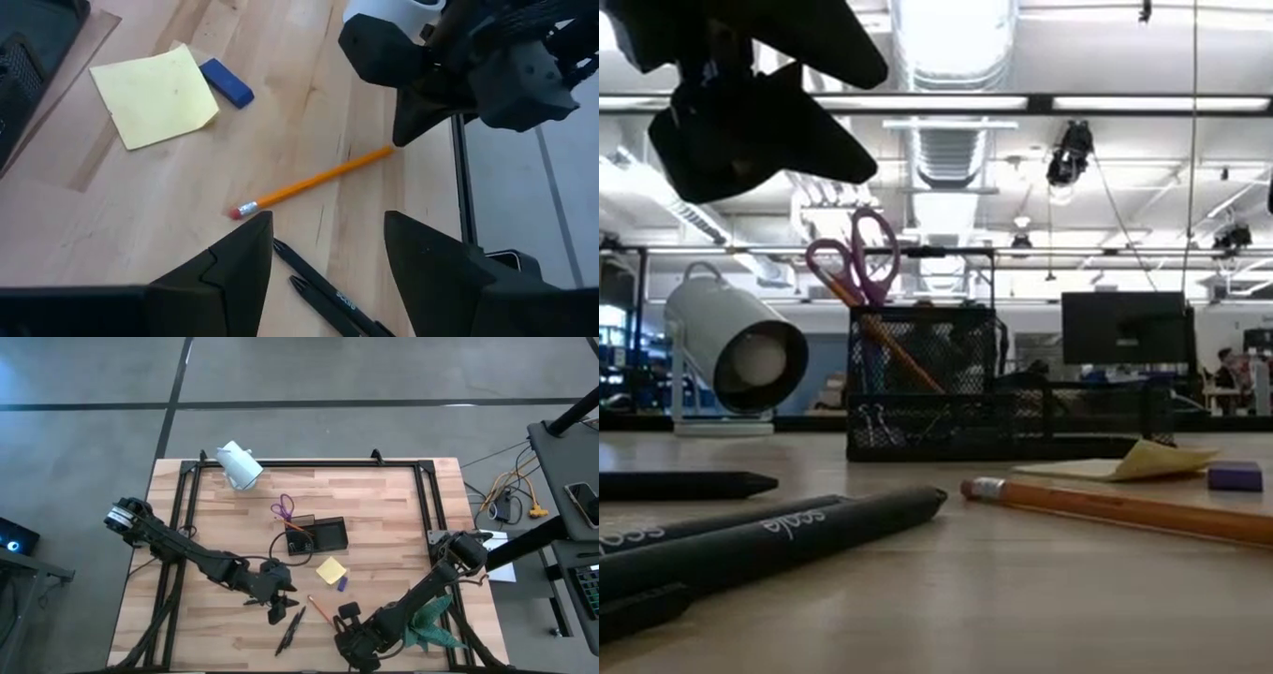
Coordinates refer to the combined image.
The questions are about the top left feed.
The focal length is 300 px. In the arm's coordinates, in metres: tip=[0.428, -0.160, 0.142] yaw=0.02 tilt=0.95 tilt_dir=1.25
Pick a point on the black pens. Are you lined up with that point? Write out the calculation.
Black pens: pixel (322, 290)
Where the gripper would land if it went straight down: (240, 282)
Gap right in the picture ~ 0.058 m
Gap up in the picture ~ -0.003 m
Picture right, in the arm's axes = (cos(yaw), sin(yaw)) = (cos(0.02), sin(0.02)) = (1.000, 0.020)
Picture up, in the arm's axes = (-sin(yaw), cos(yaw)) = (-0.020, 1.000)
Move = gap right * picture right + gap up * picture up = 0.058 * (1.000, 0.020) + (-0.003) * (-0.020, 1.000) = (0.058, -0.002) m
New position = tip + move = (0.428, -0.160) + (0.058, -0.002) = (0.486, -0.162) m
Distance to move = sqrt(0.058**2 + (-0.002)**2) = 0.058 m
Lined up (within 0.02 m)? 0.058 >= 0.02, so no
